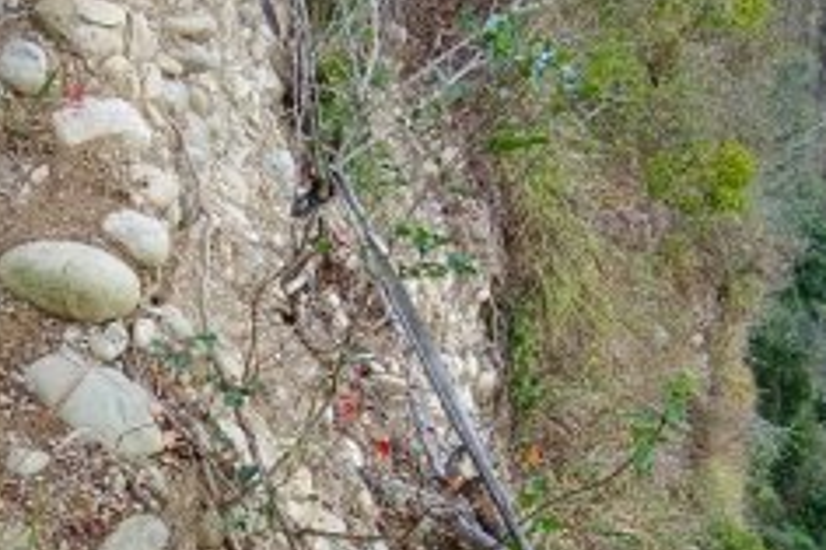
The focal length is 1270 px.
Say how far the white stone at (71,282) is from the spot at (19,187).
The direct distance between the white stone at (71,282) and the spot at (19,187) works out to 31 centimeters.
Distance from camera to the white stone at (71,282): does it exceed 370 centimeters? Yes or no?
No
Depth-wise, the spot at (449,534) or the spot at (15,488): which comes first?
Of the two, the spot at (449,534) and the spot at (15,488), the one nearest the camera is the spot at (15,488).
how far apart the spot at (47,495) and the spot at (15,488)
The real-world distance between the spot at (47,495) and the spot at (15,488) is approximately 6 centimeters.
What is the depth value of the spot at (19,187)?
From the viewpoint of this photo, the spot at (19,187) is 262 centimeters away.
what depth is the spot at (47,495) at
The z-distance from the camera to the spot at (47,495) is 225 centimeters.
